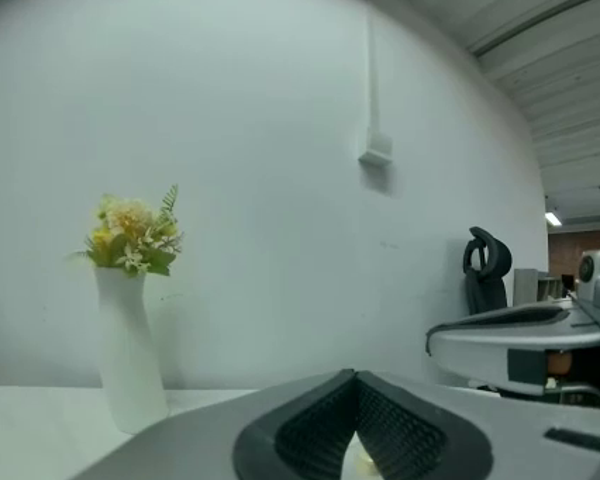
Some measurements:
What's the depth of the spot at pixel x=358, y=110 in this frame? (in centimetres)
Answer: 58 centimetres
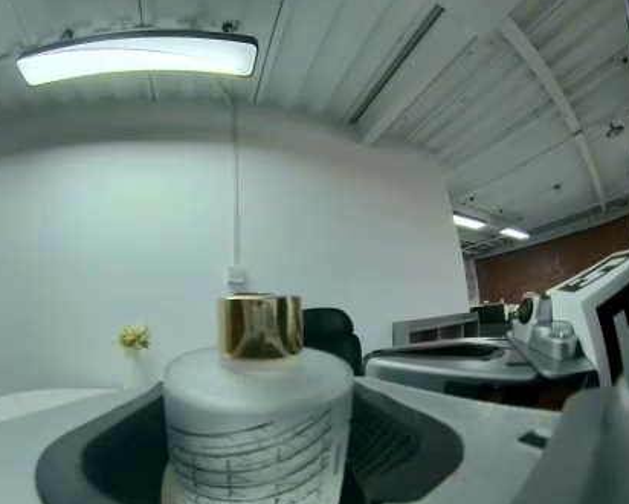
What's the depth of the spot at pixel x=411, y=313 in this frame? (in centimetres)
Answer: 154 centimetres
